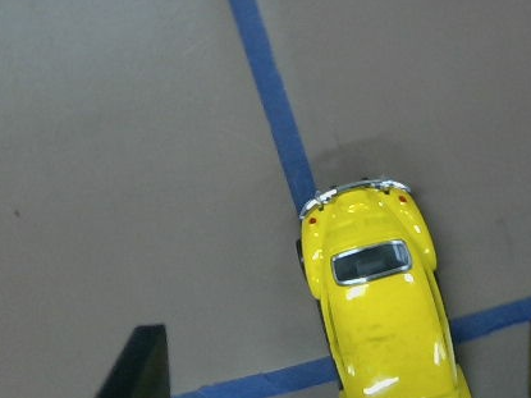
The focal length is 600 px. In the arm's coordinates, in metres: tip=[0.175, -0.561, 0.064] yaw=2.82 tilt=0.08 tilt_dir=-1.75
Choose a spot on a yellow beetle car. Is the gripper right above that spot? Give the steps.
Yellow beetle car: at (367, 257)
Where the gripper would land: (337, 288)
Offset right in the picture ~ 0.010 m
Offset up in the picture ~ 0.010 m
Picture right, in the arm's axes = (cos(yaw), sin(yaw)) = (cos(2.82), sin(2.82)) = (-0.949, 0.316)
Picture up, in the arm's axes = (-sin(yaw), cos(yaw)) = (-0.316, -0.949)
Move = offset right * picture right + offset up * picture up = 0.010 * (-0.949, 0.316) + 0.010 * (-0.316, -0.949) = (-0.013, -0.006) m
Target = tip + move = (0.175, -0.561) + (-0.013, -0.006) = (0.162, -0.567) m
Length of the move = sqrt((-0.013)**2 + (-0.006)**2) = 0.014 m
Lined up (within 0.02 m)? 0.014 < 0.02, so yes
